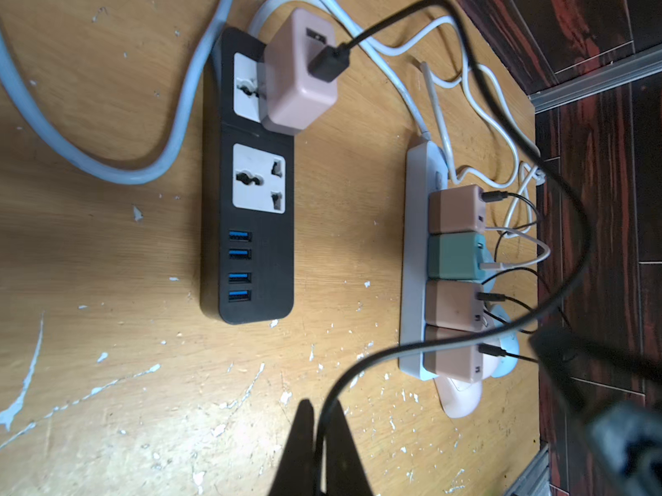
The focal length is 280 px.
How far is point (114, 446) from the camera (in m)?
0.144
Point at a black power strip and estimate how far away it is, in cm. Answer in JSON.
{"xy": [246, 172], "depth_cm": 16.3}
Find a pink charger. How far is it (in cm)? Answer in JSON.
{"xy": [297, 98], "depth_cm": 13.8}
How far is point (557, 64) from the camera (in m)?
0.541
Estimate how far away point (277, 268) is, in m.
0.172
